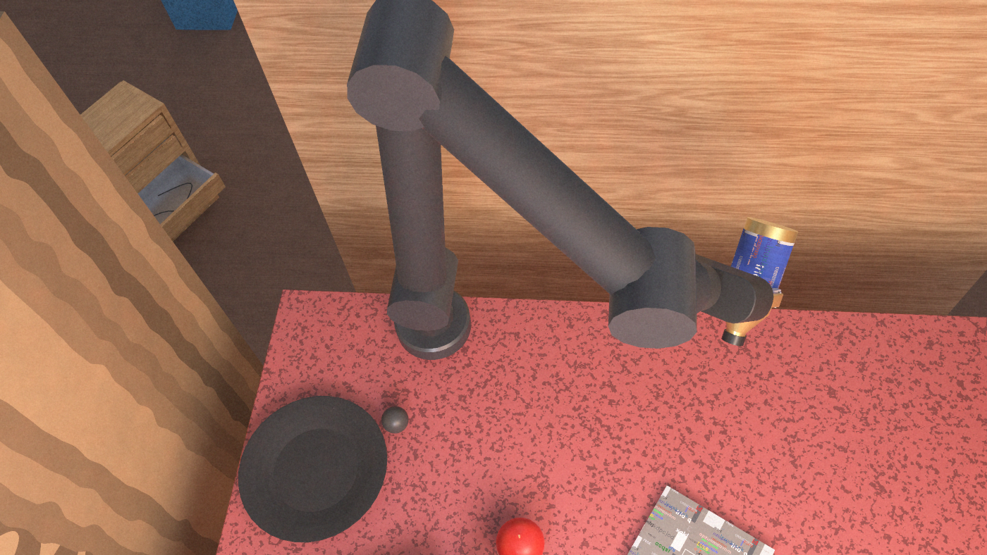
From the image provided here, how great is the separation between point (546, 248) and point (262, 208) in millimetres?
1237

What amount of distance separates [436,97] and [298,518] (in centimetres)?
66.2

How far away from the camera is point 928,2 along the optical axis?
3.396ft

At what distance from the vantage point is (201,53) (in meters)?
2.896

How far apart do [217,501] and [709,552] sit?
0.872 metres

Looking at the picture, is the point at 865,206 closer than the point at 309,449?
No

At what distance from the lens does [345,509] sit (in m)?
1.119

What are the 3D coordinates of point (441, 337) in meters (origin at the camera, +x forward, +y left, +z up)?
(1.223, 0.079, -0.091)

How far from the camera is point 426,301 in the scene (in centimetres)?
110.5

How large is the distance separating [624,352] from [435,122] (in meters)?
0.584

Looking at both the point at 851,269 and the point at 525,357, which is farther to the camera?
the point at 851,269

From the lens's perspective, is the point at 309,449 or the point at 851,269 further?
the point at 851,269

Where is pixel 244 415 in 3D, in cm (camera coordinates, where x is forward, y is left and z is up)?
(155.2, 48.1, -26.8)

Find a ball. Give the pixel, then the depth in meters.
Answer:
(395, 420), 1.155 meters

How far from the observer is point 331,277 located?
235.8 cm

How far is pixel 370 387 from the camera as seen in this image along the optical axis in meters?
1.226

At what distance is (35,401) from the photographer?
0.940 meters

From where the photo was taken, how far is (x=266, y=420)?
118.7cm
